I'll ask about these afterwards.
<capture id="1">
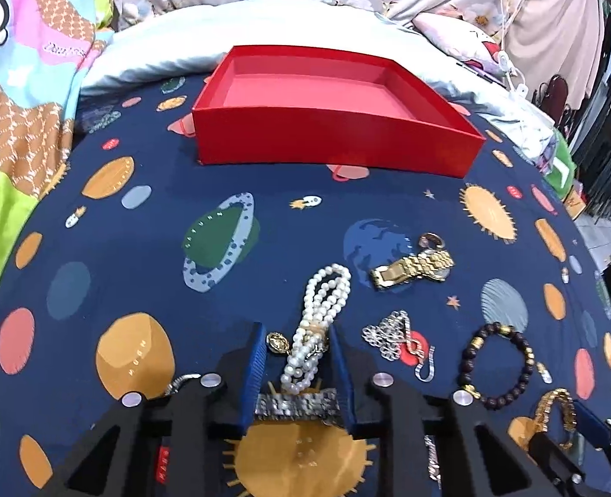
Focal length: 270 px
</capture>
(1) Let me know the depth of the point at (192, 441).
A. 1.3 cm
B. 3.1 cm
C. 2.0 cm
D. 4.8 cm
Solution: D
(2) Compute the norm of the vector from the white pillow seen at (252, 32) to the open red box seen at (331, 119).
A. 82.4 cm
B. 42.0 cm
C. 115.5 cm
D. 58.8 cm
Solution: B
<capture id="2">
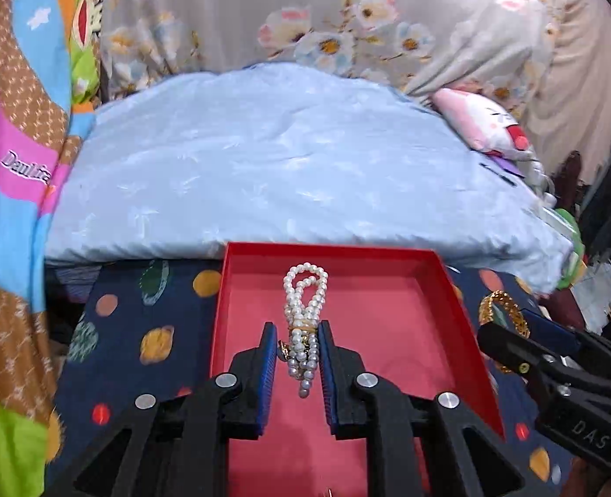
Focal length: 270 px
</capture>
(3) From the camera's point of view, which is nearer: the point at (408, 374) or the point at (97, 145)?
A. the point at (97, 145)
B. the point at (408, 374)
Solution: B
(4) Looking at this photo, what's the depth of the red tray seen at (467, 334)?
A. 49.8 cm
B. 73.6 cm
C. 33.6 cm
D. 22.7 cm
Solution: D
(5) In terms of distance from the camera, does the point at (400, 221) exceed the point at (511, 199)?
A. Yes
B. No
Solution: B
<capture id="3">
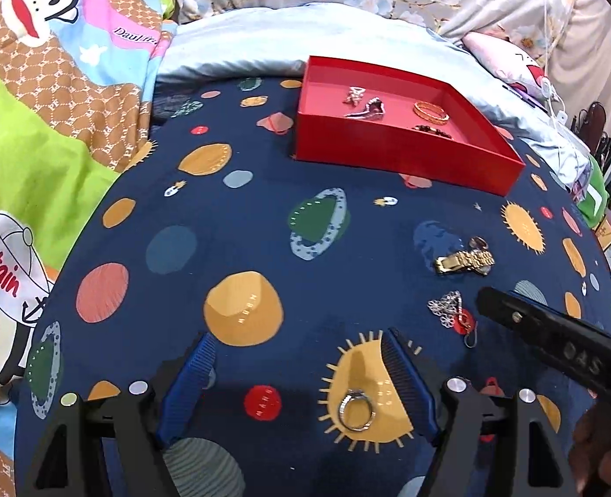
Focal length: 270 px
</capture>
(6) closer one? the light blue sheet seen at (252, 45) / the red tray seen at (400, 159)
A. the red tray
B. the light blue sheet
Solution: A
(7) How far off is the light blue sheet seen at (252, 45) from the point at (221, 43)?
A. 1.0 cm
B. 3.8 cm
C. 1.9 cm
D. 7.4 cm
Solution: D
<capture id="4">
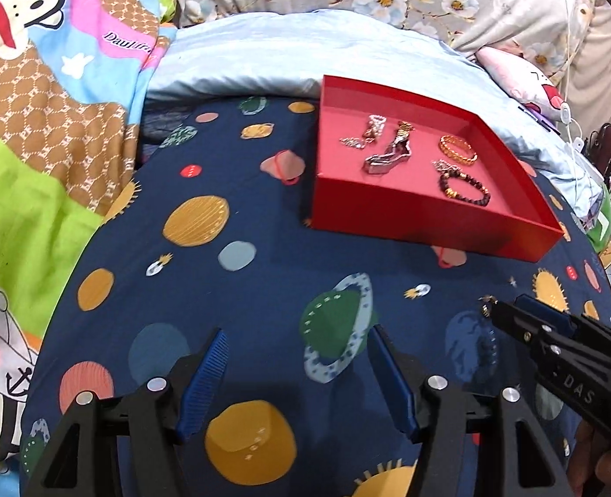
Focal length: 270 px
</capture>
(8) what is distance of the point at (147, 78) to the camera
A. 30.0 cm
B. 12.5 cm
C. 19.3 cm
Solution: A
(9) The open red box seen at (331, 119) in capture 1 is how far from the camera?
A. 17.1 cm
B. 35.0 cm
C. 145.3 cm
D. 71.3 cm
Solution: A
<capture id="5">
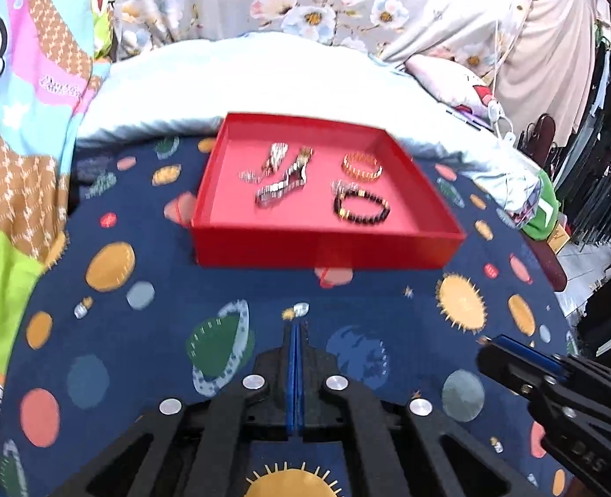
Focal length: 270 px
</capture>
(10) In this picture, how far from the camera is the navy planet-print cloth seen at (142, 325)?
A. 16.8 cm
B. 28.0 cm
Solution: A
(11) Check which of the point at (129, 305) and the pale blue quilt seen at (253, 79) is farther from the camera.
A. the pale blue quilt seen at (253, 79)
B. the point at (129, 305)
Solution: A
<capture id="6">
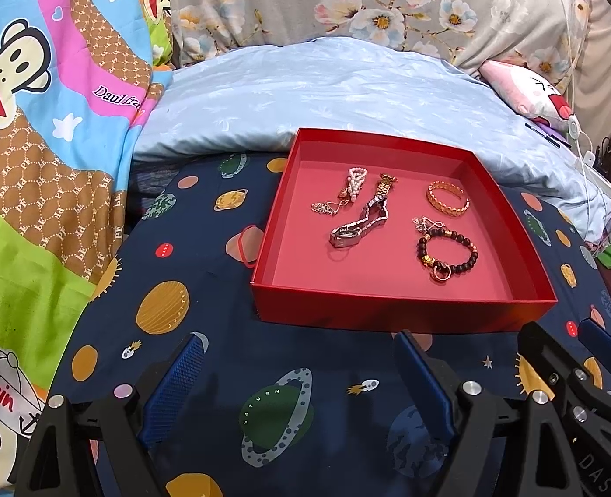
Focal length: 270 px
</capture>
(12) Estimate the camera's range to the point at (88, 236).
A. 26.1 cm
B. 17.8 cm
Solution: A
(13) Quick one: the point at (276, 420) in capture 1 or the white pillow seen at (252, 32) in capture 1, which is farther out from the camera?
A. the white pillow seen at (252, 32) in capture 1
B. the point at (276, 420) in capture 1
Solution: A
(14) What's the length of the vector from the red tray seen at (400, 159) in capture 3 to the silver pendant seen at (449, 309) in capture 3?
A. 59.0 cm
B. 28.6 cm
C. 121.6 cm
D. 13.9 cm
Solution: D
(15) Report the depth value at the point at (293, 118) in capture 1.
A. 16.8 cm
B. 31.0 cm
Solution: A
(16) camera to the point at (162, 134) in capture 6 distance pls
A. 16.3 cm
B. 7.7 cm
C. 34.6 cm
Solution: C
